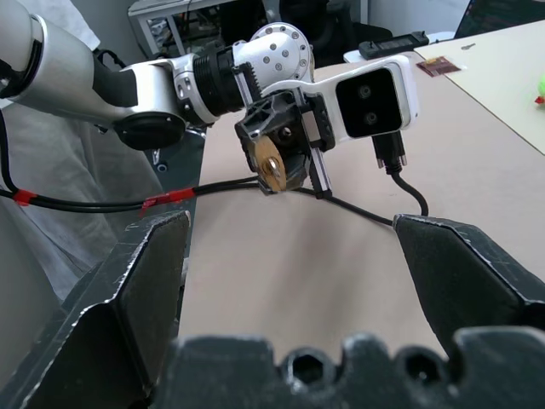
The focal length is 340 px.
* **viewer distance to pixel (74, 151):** 26.1 in
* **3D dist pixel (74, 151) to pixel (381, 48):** 35.7 in
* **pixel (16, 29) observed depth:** 8.7 in
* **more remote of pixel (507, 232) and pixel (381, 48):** pixel (381, 48)
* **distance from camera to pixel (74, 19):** 25.7 in
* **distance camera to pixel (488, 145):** 15.2 in
